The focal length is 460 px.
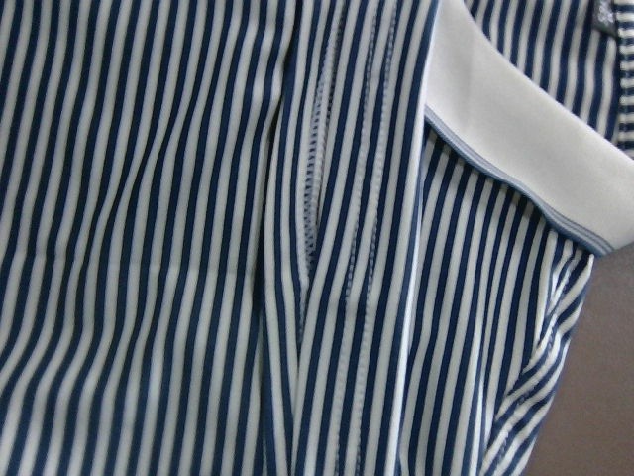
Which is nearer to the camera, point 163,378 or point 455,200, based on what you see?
point 163,378

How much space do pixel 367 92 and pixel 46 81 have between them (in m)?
0.10

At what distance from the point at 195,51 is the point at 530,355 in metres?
0.15

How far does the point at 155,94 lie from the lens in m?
0.15

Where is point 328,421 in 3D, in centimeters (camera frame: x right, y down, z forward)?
(0.3, 5.7, 14.1)

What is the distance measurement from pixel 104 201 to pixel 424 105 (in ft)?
0.36

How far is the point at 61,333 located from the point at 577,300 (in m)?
0.17

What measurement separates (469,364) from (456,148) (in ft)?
0.24

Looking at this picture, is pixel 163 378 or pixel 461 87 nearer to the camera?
pixel 163 378

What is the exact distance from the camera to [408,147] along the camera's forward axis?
0.485 ft

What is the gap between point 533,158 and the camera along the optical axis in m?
0.16

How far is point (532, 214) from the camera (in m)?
0.17

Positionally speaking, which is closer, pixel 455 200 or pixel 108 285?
pixel 108 285

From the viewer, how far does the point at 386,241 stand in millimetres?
145

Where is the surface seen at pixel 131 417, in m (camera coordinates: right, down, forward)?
(-0.057, 0.055, 0.138)

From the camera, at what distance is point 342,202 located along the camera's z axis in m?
0.15

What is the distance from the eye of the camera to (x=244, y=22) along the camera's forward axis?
15.7 cm

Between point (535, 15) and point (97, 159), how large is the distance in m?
0.17

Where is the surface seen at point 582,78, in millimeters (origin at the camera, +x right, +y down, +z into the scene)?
(98, -59, 170)

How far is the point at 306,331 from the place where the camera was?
0.473 feet

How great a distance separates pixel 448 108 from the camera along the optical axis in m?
0.16
